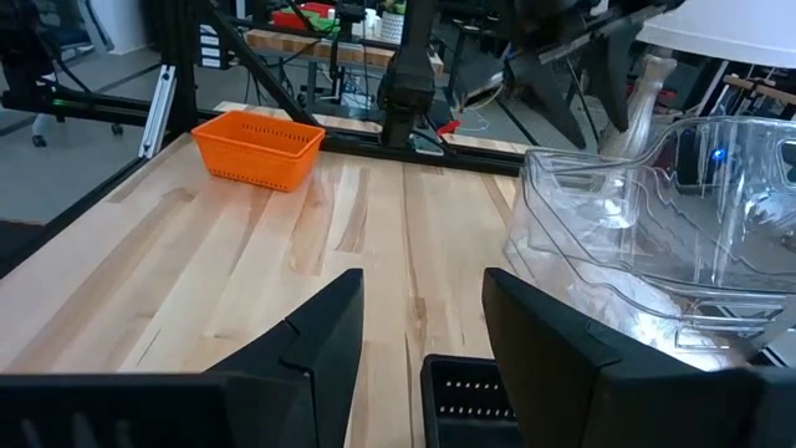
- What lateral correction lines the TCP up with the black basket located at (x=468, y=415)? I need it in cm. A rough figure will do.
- Just about 4 centimetres right.
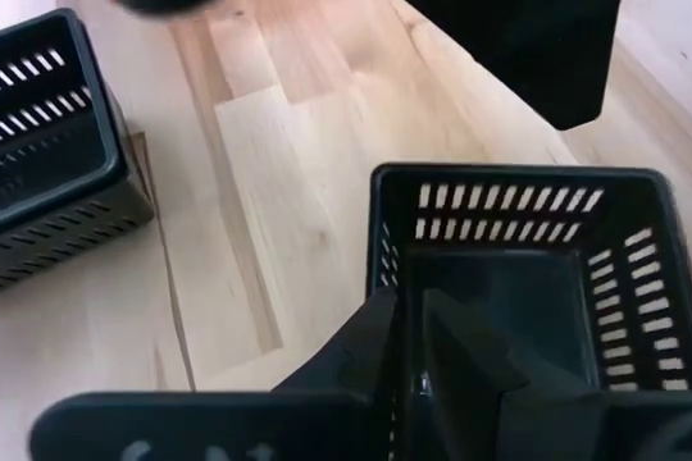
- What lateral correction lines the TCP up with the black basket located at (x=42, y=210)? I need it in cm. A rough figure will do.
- Just about 16 centimetres left.
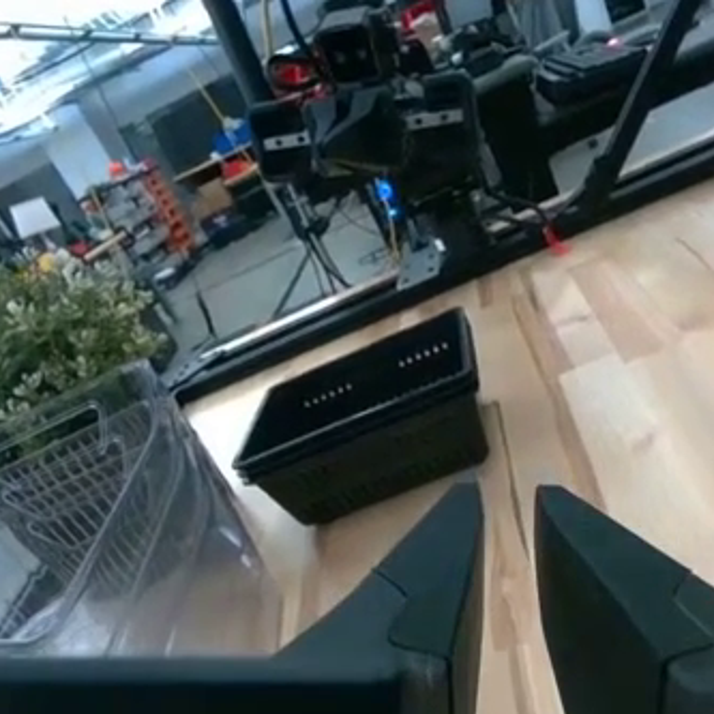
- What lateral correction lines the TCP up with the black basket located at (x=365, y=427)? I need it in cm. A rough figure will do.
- Just about 6 centimetres left.
